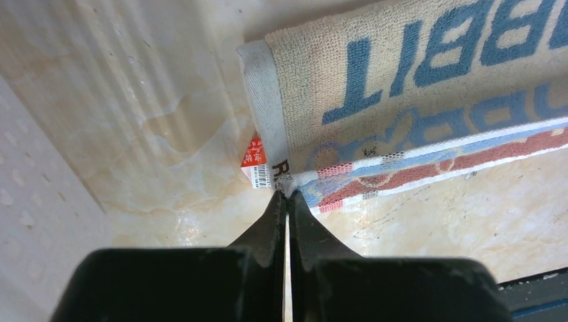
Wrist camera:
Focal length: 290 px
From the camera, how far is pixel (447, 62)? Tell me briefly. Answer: From where the picture was taken, pixel (447, 62) is about 15.2 cm away.
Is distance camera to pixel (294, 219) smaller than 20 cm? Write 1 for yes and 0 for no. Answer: 1
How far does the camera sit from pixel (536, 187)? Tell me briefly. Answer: Pixel (536, 187) lies at roughly 23.3 cm from the camera.
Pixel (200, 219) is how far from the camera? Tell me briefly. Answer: From the lens, pixel (200, 219) is about 18.9 cm away.
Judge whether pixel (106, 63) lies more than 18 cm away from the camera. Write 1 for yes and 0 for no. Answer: 0
